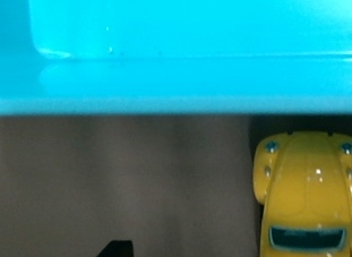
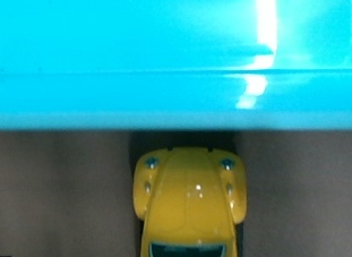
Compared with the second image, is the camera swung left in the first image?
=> Yes
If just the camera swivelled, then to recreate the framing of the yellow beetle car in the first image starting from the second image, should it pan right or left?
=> Left
